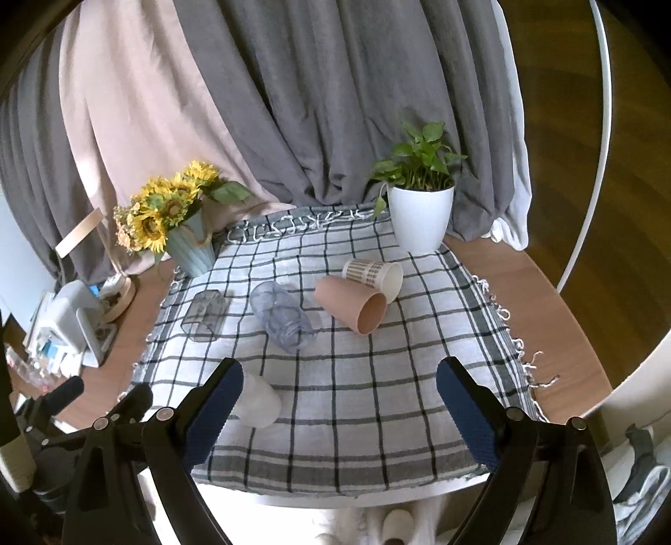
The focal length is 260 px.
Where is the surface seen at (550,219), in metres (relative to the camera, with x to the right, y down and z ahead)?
(0.435, -0.142, 0.385)

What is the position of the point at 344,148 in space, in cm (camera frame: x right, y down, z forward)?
(1.0, -30.3, 49.9)

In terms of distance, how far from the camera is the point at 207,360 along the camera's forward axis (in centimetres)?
40.7

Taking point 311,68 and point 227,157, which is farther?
point 227,157

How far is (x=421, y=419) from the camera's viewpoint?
0.294 m

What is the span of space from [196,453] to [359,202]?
65.3cm

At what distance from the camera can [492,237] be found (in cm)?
54.3

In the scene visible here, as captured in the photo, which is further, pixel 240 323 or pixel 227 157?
pixel 227 157

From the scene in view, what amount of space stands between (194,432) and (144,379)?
1.560ft

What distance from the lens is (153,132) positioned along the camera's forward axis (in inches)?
17.25

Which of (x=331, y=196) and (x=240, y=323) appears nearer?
(x=240, y=323)

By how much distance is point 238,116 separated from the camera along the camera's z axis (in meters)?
0.454

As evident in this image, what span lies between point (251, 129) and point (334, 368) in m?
0.524

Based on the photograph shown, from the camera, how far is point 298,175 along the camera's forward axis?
581 mm

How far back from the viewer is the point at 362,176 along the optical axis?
0.570 m

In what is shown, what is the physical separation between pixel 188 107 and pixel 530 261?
884 millimetres

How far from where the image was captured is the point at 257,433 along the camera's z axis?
30.6 centimetres
